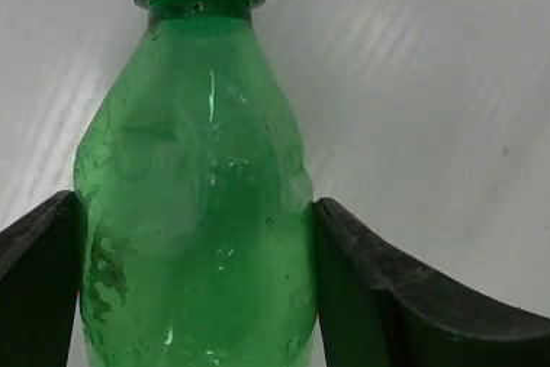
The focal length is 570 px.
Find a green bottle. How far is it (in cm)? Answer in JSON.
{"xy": [192, 180], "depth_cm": 12.4}
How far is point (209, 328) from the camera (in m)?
0.123
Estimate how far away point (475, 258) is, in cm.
19.6
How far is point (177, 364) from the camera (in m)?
0.124
